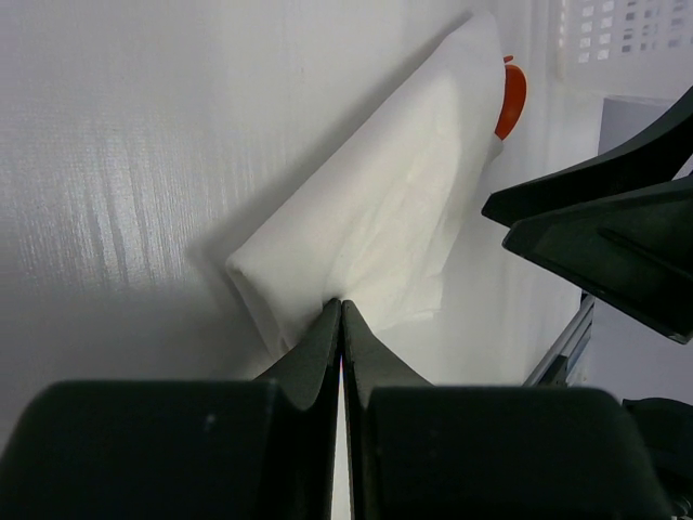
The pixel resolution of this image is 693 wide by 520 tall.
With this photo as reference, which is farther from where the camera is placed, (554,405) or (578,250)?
(578,250)

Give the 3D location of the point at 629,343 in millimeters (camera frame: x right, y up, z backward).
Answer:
(441, -127, -657)

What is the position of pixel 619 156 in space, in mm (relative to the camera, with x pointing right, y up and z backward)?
(134, 52, -207)

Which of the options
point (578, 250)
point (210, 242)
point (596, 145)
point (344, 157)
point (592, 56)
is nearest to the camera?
point (210, 242)

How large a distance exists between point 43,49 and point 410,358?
0.184 meters

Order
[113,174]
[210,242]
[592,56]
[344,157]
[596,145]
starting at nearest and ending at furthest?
1. [113,174]
2. [210,242]
3. [344,157]
4. [592,56]
5. [596,145]

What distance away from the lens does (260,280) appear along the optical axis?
0.119 m

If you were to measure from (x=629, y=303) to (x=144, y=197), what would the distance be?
18.5cm

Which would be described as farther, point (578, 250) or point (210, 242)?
point (578, 250)

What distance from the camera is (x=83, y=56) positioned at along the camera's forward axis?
8.6 cm

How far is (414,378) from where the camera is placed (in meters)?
0.084

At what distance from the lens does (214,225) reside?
0.380 ft

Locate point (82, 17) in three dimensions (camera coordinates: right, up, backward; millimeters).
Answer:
(-53, 49, -85)

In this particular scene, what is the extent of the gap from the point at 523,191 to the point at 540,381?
0.967 feet

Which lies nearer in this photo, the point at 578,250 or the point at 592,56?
the point at 578,250

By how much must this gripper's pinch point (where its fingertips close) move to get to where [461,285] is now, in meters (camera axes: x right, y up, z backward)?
(0.071, 0.004, -0.103)

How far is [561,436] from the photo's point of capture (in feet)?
0.105

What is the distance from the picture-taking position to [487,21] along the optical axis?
20.8 cm

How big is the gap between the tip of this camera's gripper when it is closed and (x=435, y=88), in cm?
9.7

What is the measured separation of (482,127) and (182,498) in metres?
0.195

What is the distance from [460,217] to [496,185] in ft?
0.255

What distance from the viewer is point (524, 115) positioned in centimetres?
29.7

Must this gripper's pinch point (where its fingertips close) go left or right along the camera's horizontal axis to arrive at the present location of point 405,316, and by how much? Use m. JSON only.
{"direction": "right", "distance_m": 0.031}

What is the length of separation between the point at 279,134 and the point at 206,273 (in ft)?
0.155

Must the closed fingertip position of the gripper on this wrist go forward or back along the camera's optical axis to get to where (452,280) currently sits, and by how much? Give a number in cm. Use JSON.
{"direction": "forward", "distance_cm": 9.1}

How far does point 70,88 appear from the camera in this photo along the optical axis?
0.085 meters

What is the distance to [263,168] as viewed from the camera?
126 mm
